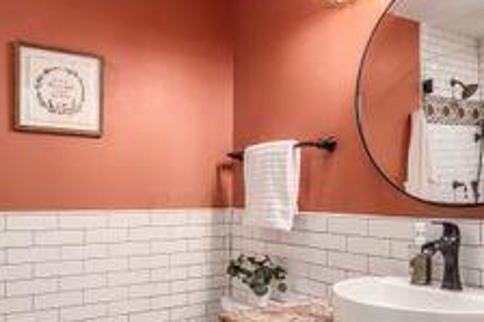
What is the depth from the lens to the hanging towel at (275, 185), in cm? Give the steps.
Opposite edges: (272, 141), (272, 229)
Physical span parallel to the image plane ~ 38.9 cm
Apparent span = 229 - 141 = 88 px
Focal length ~ 460 px
Depth = focal length * physical span / apparent span = 460 * 38.9 / 88 = 203.3 cm
